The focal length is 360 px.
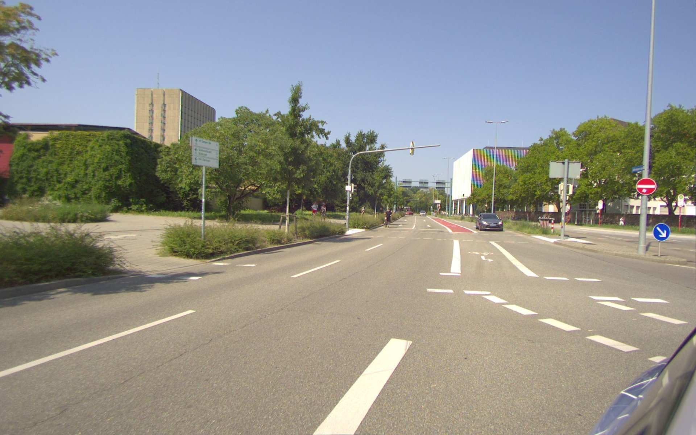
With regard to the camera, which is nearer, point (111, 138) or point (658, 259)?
point (658, 259)

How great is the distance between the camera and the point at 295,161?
1564 centimetres

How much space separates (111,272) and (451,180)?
222 ft

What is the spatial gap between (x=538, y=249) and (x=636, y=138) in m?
53.5

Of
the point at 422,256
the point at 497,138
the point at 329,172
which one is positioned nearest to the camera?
the point at 422,256

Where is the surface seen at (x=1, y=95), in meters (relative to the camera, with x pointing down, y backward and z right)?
(-2.01, -6.38, -6.05)

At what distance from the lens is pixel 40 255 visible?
21.2 ft

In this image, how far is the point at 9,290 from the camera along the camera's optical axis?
5698 millimetres

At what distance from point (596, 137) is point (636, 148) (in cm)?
1139

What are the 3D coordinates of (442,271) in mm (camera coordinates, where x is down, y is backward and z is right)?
(1388, -8911, 2458)

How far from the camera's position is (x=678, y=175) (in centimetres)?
4876

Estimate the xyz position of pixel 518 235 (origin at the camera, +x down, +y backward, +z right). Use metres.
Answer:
(1.35, -22.48, 10.98)

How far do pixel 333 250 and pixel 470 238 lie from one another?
10.4 metres

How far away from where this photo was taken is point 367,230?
2605cm

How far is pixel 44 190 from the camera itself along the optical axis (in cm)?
2704

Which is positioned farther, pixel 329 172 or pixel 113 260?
pixel 329 172

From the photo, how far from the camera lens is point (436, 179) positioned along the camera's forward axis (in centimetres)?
7040

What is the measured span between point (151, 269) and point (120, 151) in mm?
22581

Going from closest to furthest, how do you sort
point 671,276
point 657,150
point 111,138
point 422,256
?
point 671,276 → point 422,256 → point 111,138 → point 657,150

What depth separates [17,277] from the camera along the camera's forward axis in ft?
18.9

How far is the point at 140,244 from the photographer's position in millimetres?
11708

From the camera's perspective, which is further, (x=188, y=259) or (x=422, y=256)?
(x=422, y=256)

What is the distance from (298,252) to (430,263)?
4461 mm
